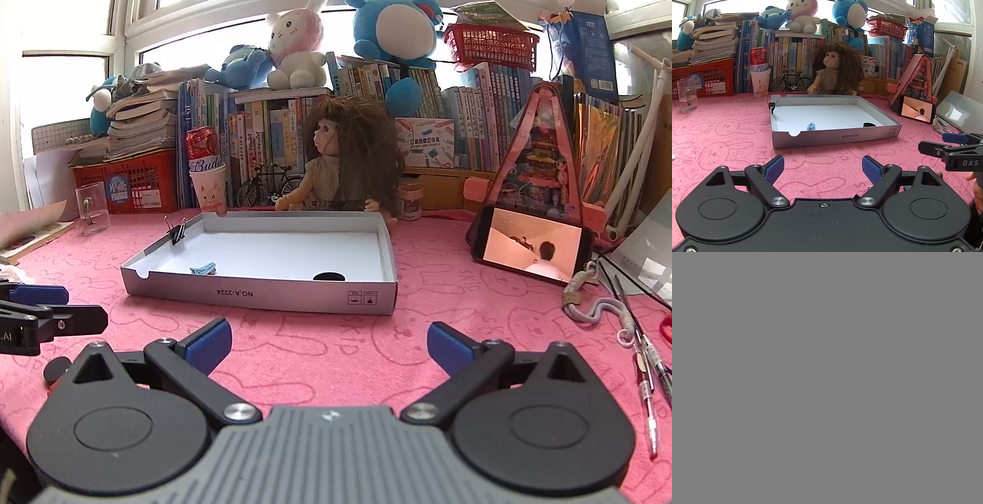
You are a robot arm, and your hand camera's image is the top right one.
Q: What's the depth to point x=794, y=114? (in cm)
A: 39.9 cm
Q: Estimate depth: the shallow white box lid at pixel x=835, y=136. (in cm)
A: 28.8 cm
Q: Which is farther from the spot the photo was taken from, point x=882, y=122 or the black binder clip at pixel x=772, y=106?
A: point x=882, y=122
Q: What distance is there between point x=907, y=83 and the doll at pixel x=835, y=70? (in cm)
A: 27.5 cm
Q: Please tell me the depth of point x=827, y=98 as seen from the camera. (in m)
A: 0.493 m
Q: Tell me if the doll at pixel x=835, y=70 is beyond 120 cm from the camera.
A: no
